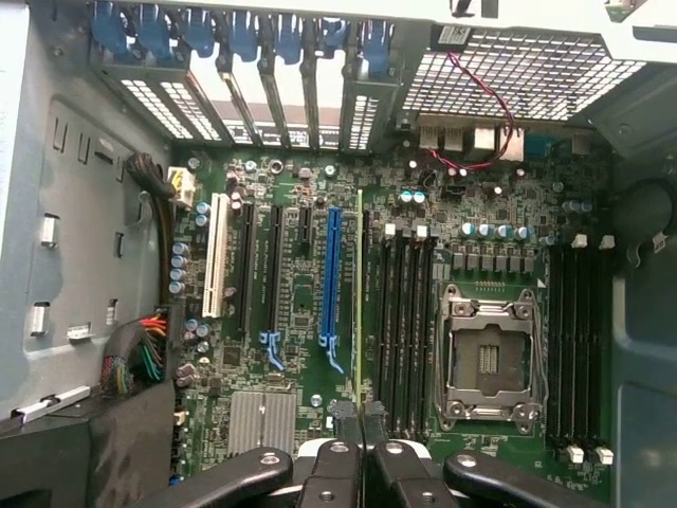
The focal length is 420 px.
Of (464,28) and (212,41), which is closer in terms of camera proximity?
(464,28)

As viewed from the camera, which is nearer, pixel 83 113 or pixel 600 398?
pixel 83 113

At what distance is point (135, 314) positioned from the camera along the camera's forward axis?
0.27 m

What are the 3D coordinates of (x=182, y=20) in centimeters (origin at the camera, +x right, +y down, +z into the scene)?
(-7.0, -10.8, 18.7)

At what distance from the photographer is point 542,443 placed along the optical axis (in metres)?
0.30

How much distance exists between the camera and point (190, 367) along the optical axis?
0.957ft

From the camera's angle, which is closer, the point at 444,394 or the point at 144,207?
the point at 144,207

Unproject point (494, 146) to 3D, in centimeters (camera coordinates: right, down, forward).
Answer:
(10.9, -7.8, 28.8)

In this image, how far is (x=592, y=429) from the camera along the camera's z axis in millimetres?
294

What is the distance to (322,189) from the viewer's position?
0.31 meters

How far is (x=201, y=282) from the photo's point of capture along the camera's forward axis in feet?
0.98

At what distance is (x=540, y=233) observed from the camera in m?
0.31

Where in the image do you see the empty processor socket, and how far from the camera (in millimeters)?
[487, 365], 298 millimeters

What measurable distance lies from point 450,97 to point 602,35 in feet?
0.32

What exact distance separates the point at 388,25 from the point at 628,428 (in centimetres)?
30.0

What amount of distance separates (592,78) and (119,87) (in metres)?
0.25

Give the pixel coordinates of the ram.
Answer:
[360,287]

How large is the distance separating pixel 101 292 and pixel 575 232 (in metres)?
0.32

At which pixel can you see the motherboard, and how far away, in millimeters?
[305,307], 301 millimeters

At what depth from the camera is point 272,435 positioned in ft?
0.93
